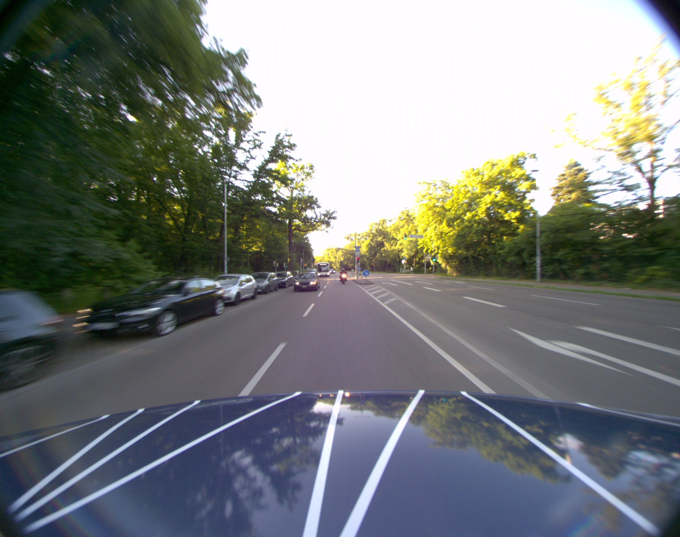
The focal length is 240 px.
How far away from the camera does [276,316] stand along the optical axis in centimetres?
882

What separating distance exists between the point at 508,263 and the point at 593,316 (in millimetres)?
18569

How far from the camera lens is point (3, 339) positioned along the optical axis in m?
3.26

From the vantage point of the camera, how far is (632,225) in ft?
46.2

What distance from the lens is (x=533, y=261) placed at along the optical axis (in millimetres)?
19438

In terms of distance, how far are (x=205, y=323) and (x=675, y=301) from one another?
16581mm

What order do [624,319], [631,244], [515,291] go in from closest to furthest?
[624,319] < [515,291] < [631,244]

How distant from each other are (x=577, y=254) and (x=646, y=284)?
13.5ft

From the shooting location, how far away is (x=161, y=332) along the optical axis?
19.3 ft

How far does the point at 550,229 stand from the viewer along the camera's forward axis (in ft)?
58.2

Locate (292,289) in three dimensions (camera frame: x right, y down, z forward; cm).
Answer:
(-414, 158, 2011)

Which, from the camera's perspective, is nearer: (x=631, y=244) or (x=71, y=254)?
(x=71, y=254)

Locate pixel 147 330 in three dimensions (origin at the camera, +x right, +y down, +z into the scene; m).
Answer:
(-4.50, 1.37, 5.54)

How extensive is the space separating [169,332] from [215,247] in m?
16.7

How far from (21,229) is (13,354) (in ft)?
18.9

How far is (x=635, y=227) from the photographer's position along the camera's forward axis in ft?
54.0

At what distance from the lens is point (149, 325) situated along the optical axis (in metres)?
5.58

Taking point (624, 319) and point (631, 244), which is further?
point (631, 244)

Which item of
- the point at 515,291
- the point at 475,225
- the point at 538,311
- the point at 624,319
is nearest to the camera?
the point at 624,319

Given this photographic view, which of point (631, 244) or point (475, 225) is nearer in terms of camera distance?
point (631, 244)

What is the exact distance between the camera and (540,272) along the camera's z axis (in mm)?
18105

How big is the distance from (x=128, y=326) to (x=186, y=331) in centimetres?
178

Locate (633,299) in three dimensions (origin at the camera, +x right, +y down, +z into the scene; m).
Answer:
(11.45, 1.12, 9.35)
